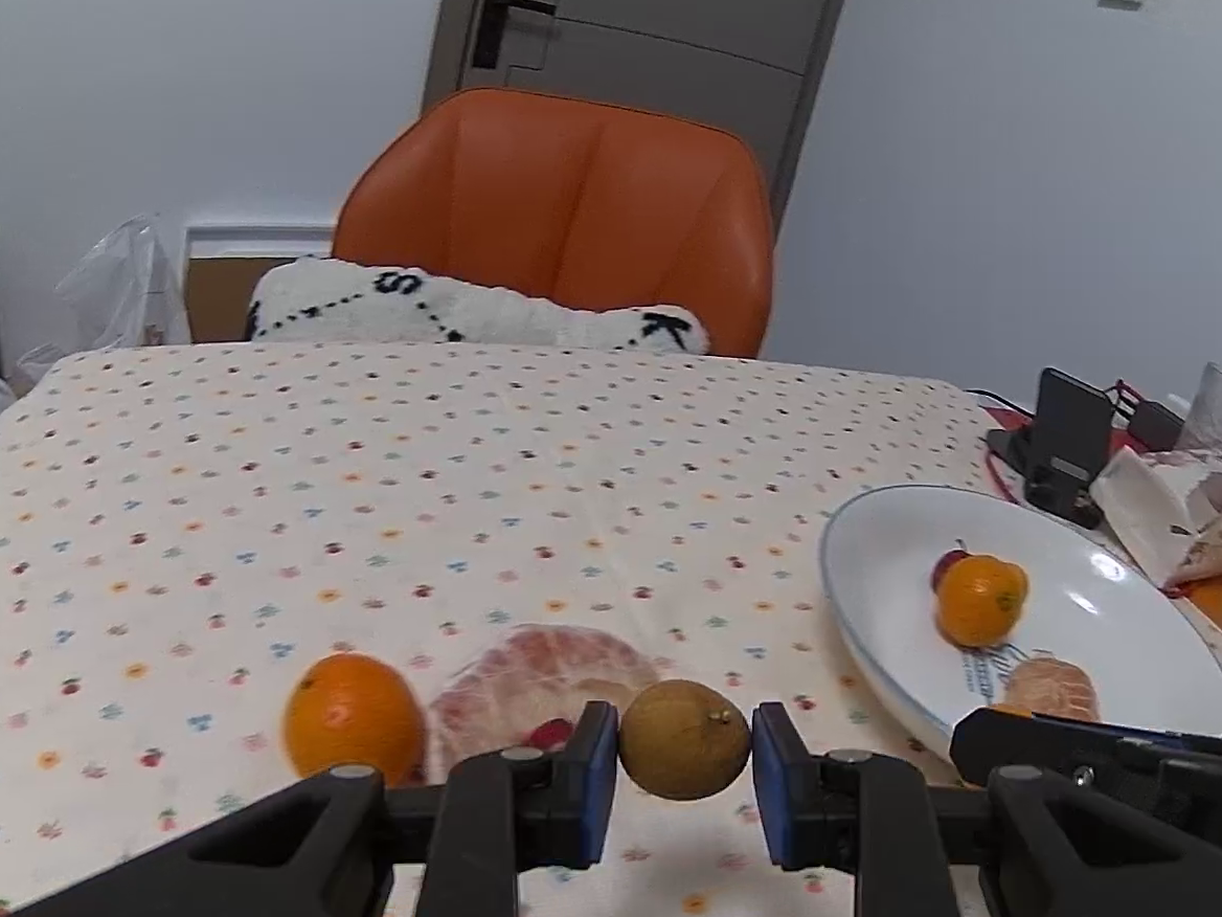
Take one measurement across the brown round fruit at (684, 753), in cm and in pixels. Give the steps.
True size ≈ 2.5 cm
Edge pixels: (684, 679), (684, 801)
Size in the image = 801 - 679 = 122 px
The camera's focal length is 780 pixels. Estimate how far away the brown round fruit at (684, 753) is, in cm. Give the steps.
Depth = focal length * true size / size in the image = 780 * 2.5 / 122 = 16.0 cm
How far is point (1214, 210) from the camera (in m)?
0.821
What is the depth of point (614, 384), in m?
0.500
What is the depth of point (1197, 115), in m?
0.810
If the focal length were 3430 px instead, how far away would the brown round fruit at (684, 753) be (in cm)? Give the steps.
Depth = focal length * true size / size in the image = 3430 * 2.5 / 122 = 70.3 cm
